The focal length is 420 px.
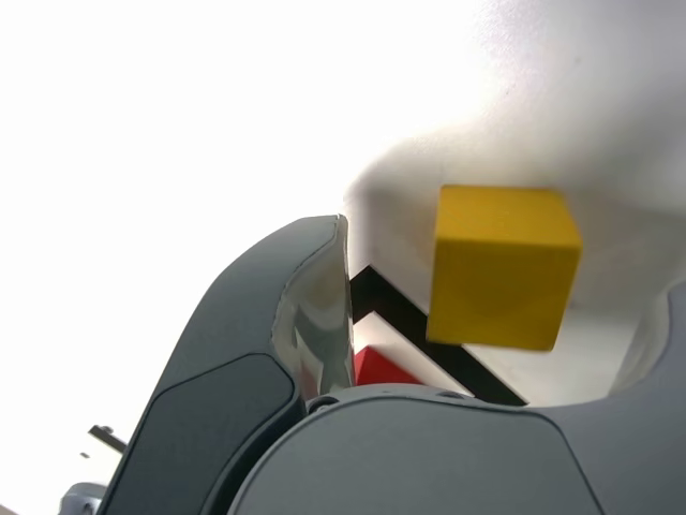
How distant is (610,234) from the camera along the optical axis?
0.147 metres

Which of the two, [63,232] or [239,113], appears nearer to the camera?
[239,113]

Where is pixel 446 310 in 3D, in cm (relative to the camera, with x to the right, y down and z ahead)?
(3.4, 1.6, 13.2)

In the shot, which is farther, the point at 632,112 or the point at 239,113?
the point at 239,113

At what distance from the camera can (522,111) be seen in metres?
0.133

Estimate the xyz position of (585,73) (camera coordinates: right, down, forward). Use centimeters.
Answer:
(7.3, -5.5, 12.3)

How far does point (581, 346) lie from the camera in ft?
0.572

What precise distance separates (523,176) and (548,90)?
0.028m

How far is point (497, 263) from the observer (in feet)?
0.390

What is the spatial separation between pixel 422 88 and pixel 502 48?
1.01 inches

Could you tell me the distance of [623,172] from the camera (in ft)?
0.443

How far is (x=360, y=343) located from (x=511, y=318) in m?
0.091

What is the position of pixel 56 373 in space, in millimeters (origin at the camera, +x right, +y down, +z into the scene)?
(-198, 81, 290)

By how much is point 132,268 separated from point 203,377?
0.165 m

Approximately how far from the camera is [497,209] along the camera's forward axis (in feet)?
0.433

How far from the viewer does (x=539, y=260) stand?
0.116 metres

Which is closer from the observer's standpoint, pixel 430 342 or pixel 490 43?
pixel 490 43

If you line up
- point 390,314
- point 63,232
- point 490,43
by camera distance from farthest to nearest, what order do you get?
point 63,232 → point 390,314 → point 490,43

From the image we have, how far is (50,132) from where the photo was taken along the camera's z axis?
0.181 m

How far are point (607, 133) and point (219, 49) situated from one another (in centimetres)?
13.1

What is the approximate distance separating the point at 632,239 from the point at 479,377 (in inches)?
3.51

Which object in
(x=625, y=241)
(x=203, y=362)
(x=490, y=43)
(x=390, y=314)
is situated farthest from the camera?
(x=390, y=314)

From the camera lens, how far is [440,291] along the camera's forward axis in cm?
12.8
